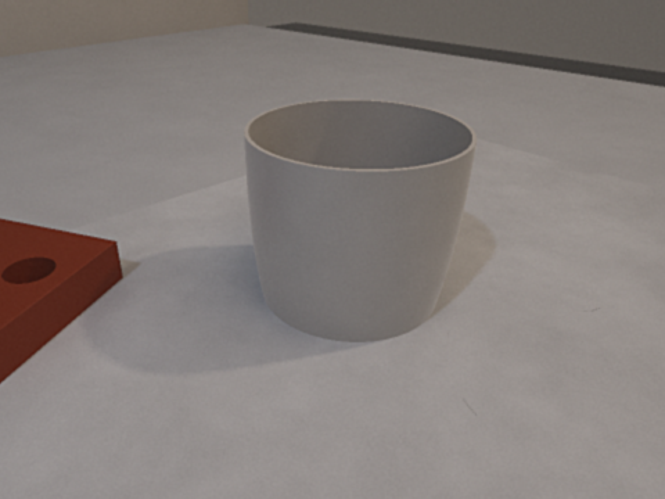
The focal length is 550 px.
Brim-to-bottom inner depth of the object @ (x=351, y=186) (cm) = 8 cm
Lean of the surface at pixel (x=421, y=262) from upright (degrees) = 4 deg
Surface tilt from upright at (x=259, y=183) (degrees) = 1 deg
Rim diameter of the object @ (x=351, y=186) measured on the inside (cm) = 9 cm
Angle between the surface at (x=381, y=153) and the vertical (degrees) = 2 deg
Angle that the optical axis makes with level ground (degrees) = 30 deg
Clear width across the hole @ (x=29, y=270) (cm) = 2 cm
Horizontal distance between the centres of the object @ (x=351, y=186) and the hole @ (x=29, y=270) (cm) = 15 cm
